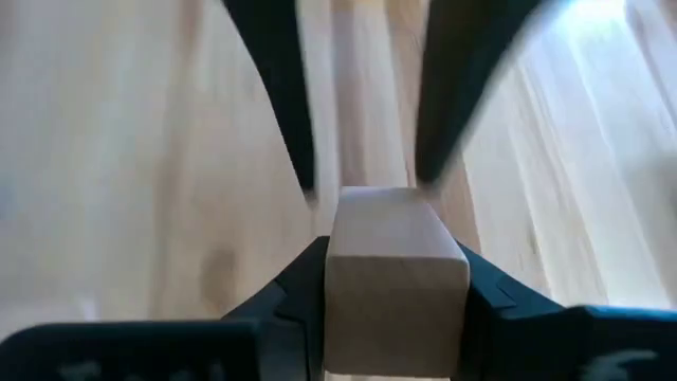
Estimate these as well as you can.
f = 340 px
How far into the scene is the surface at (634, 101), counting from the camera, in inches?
12
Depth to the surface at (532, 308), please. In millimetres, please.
62
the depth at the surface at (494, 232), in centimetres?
22
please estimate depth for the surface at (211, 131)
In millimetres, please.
202
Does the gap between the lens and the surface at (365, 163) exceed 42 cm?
No.
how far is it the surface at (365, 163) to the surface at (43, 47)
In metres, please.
0.20
